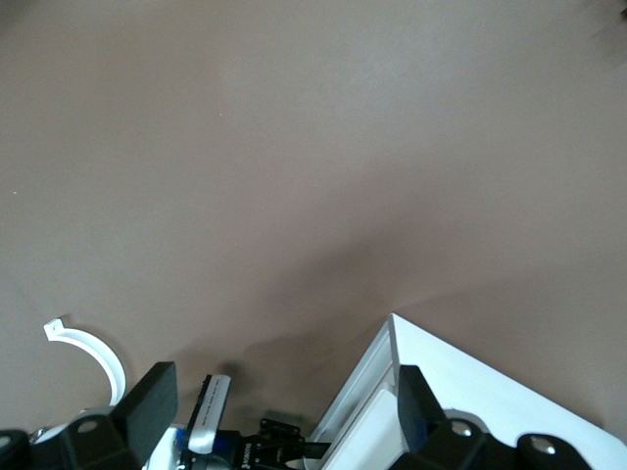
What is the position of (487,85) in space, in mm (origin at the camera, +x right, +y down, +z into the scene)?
(191, -168, 419)

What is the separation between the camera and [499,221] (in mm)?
457

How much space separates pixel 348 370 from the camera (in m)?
0.541

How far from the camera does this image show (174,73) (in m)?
0.458

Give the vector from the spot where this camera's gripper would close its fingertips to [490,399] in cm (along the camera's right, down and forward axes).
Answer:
(20.3, 12.1, 25.1)

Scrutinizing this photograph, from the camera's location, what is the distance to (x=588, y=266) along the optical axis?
1.503 ft

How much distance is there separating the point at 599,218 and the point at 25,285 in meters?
0.790

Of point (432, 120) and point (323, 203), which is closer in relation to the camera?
point (432, 120)

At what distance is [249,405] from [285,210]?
31.4 cm

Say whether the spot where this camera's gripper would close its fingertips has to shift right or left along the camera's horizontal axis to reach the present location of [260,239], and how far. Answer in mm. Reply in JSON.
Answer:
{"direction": "left", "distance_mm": 63}

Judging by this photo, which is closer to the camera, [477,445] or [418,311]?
[477,445]

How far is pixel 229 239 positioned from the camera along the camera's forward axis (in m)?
0.508

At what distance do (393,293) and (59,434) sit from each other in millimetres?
432

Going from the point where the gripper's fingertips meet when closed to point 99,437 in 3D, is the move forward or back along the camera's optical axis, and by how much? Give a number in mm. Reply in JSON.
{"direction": "back", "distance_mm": 62}

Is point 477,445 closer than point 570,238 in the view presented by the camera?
Yes

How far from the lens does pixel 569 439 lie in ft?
1.446

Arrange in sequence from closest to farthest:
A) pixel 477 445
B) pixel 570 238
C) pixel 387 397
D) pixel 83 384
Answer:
pixel 477 445, pixel 387 397, pixel 570 238, pixel 83 384

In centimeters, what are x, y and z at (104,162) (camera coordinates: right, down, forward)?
(-28.2, -9.9, 50.1)

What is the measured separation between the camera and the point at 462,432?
102mm

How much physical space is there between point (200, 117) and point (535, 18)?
0.391 metres

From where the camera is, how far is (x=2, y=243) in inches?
21.86

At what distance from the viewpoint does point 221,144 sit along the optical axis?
0.475 meters

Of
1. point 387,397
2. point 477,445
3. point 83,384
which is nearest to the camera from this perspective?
point 477,445

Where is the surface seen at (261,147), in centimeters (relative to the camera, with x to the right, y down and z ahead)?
(-6.8, -11.1, 47.0)

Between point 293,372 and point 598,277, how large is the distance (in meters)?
0.417

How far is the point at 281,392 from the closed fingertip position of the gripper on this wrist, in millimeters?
439

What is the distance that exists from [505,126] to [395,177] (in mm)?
134
